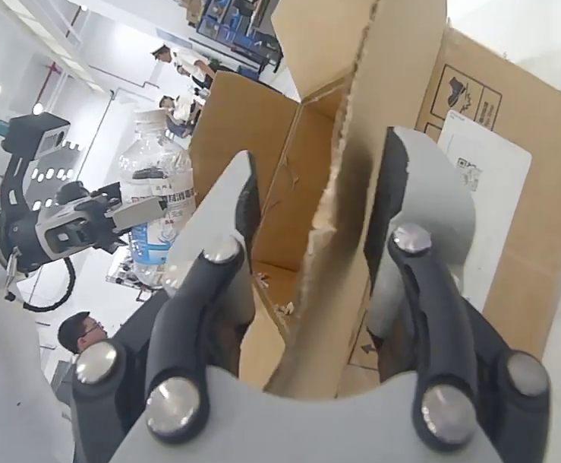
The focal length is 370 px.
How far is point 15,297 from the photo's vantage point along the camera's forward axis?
449mm

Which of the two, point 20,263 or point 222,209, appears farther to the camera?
point 20,263

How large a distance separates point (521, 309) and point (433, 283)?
20.2 cm

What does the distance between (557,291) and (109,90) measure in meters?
7.184

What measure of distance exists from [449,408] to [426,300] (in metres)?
0.020

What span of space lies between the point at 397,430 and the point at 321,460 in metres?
0.013

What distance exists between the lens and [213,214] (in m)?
0.100

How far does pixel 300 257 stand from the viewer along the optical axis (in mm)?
518

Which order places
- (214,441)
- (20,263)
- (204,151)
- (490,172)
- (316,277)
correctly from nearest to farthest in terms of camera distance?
1. (214,441)
2. (316,277)
3. (490,172)
4. (20,263)
5. (204,151)

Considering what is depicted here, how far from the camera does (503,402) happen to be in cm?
6.5

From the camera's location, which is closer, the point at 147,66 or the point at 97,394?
the point at 97,394

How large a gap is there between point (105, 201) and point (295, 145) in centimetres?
23.4

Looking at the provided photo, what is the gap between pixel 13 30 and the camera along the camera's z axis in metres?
4.993

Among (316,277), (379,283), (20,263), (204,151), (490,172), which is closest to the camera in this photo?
(379,283)

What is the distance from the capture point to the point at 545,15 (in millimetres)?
299

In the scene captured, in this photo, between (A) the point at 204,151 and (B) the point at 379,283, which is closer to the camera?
(B) the point at 379,283

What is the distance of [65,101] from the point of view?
6201 mm

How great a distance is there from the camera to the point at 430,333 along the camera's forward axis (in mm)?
70

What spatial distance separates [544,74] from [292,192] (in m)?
0.323

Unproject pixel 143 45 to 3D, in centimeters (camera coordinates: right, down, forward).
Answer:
(-240.4, -311.7, 593.8)

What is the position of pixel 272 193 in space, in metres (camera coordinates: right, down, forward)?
(-0.016, -0.049, 0.490)

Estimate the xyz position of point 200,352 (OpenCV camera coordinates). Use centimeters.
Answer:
(-1.5, 2.2, 7.4)

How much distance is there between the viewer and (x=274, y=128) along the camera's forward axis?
0.475 m
